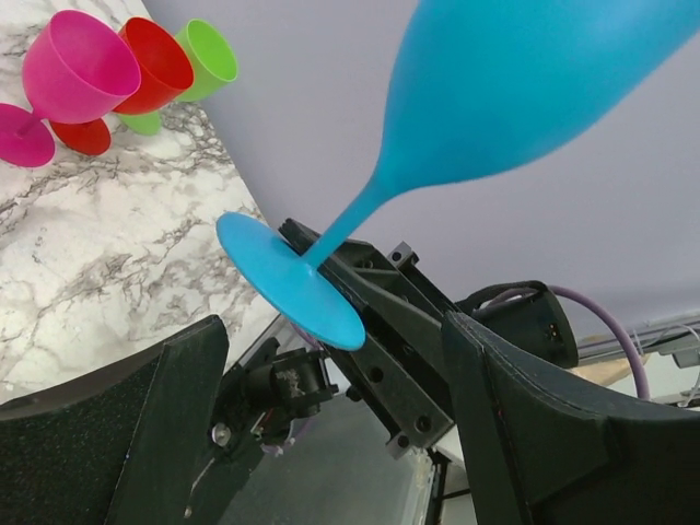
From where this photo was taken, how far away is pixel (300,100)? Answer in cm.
73.4 cm.
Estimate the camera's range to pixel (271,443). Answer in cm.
63.0 cm.
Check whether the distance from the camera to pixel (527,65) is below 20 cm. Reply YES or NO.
YES.
